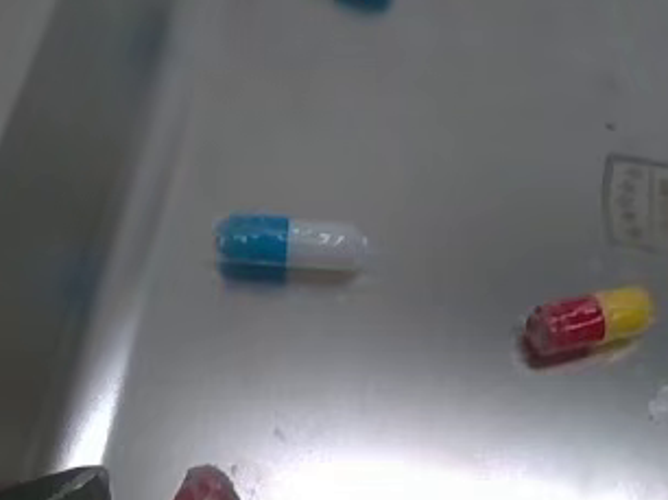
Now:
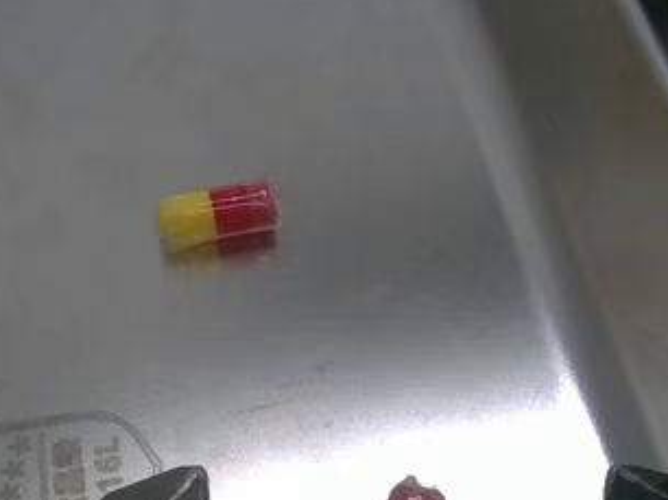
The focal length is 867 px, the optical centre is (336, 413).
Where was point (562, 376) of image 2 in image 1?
out of view
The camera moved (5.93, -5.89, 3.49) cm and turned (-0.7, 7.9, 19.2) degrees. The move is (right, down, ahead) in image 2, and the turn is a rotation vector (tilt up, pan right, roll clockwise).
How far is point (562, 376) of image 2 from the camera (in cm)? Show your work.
Match in image 1: out of view, so can't triangulate
Depth by eye ≈ 12.5 cm
